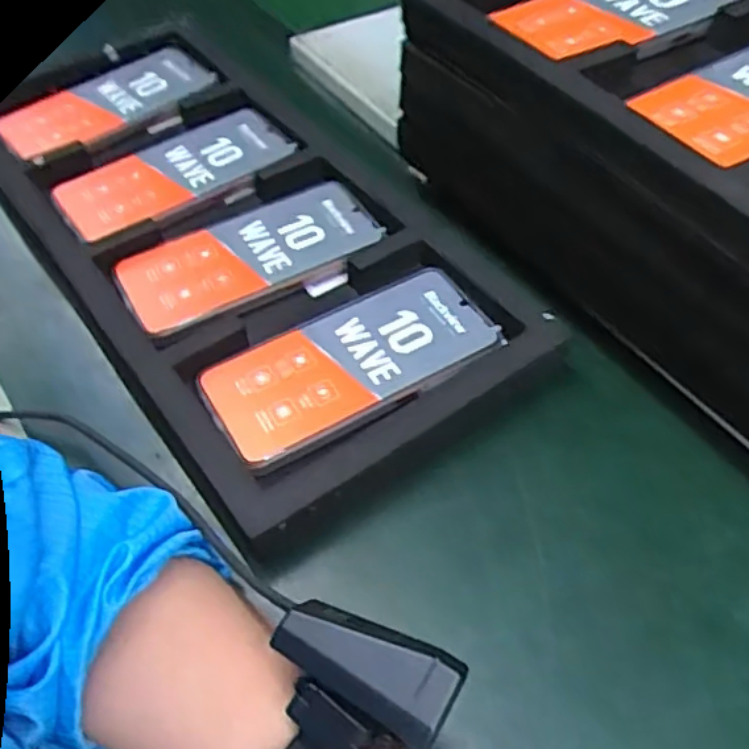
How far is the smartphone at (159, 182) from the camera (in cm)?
56.4
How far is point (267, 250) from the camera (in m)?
0.504
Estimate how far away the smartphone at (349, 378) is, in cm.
45.0
